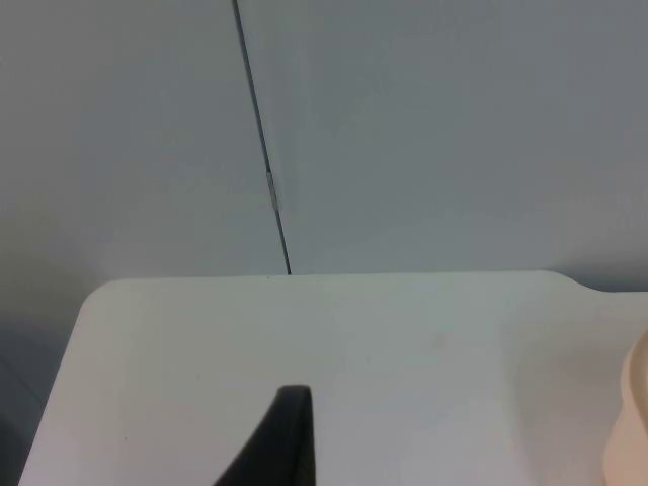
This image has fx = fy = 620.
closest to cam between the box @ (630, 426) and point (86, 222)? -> The box @ (630, 426)
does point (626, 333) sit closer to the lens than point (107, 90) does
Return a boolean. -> False
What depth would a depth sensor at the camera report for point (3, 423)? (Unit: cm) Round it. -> Roughly 95 centimetres
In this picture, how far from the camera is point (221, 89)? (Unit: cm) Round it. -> Roughly 48 centimetres
